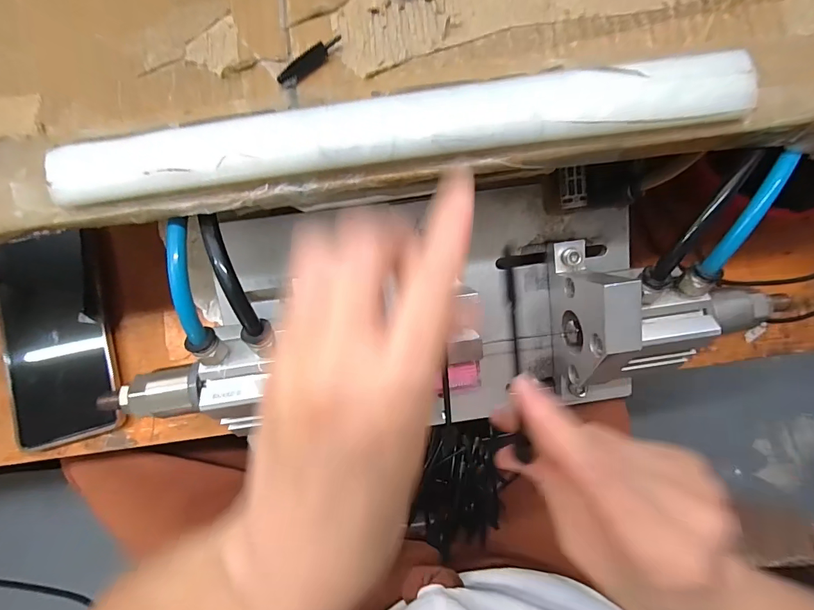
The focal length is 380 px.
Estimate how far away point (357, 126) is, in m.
0.153
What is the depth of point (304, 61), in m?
0.167
